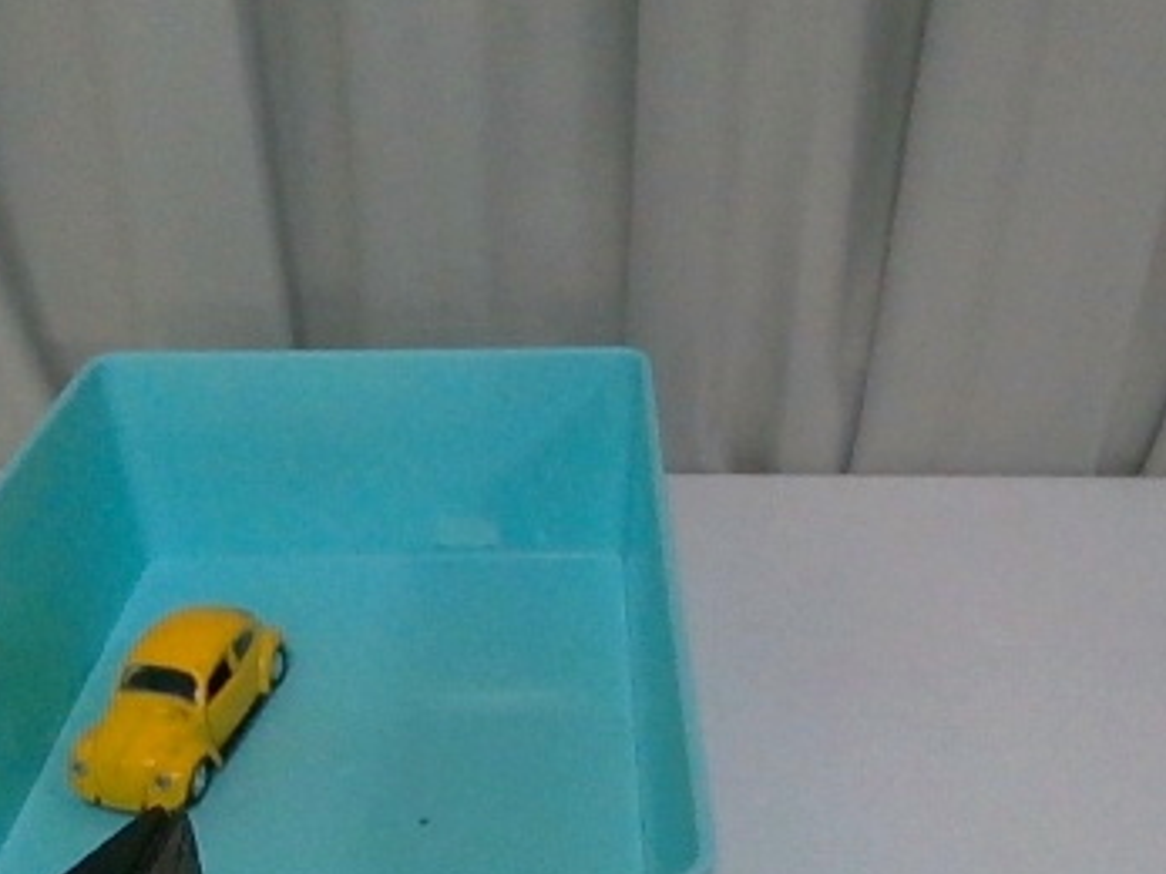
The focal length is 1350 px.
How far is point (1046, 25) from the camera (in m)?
0.558
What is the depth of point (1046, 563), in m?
0.643
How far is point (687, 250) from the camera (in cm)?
61.2
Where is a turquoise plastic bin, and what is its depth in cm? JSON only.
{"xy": [451, 835], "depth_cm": 46.1}
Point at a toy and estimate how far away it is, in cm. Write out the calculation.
Position in the image: (206, 667)
Opposite edges: (111, 804), (241, 612)
Size in pixels = sqrt((241 - 111)^2 + (804 - 612)^2) = 232 px
Physical size: about 8.3 cm
Distance = focal length * physical size / size in pixels = 1350 * 8.3 / 232 = 48.3 cm
